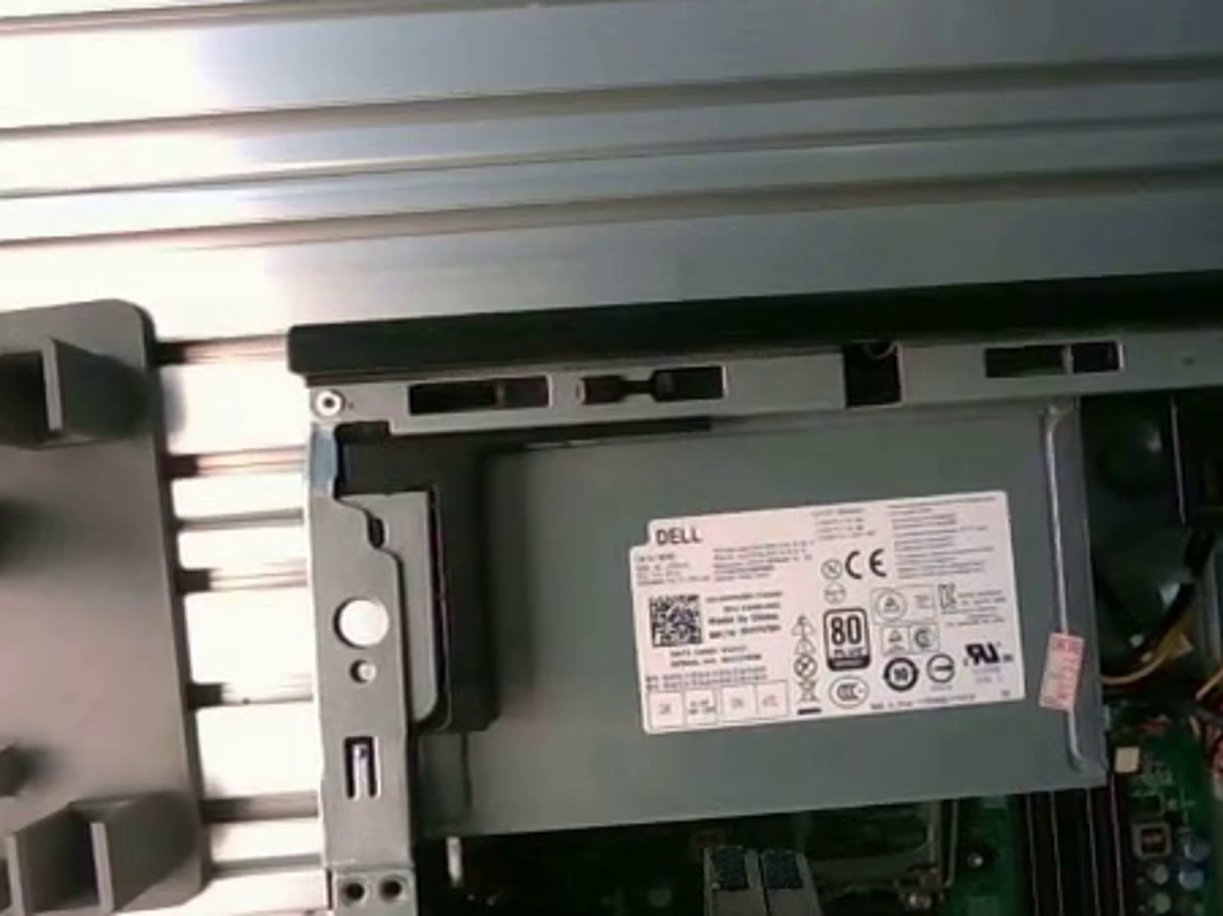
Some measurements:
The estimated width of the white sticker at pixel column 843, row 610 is 4.3 centimeters.
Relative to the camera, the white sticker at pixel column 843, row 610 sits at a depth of 21.6 centimeters.
